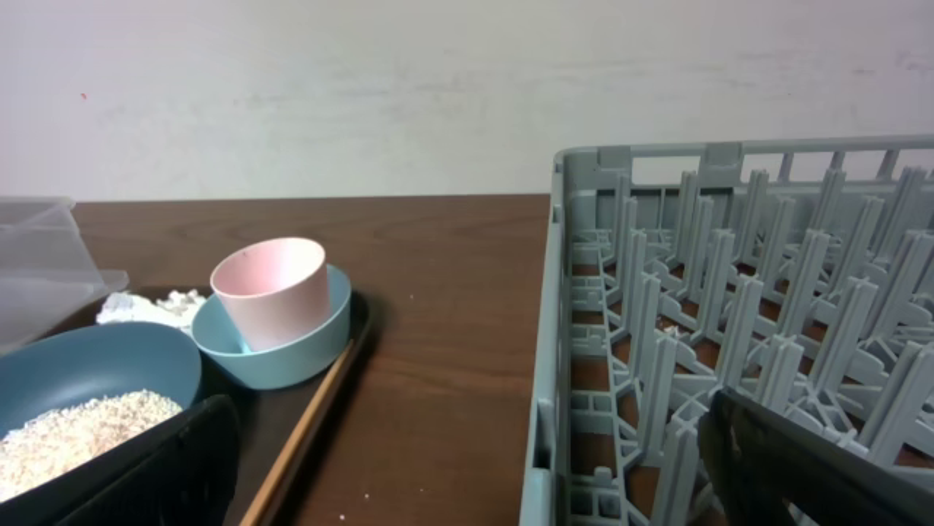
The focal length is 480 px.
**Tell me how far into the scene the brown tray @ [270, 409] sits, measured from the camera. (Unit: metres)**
Approximately 0.325 m.

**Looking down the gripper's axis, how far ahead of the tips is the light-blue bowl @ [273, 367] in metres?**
Still 0.189 m.

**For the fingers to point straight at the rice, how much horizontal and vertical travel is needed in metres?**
0.263 m to the left and 0.164 m down to line up with the rice.

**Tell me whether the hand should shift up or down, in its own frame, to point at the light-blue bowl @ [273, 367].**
In the end effector's frame, the vertical direction toward the light-blue bowl @ [273, 367] is down.

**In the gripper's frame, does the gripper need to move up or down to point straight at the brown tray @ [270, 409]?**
In the gripper's frame, the vertical direction toward the brown tray @ [270, 409] is down.

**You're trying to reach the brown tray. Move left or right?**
Looks like left.

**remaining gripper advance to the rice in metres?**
0.162 m forward.

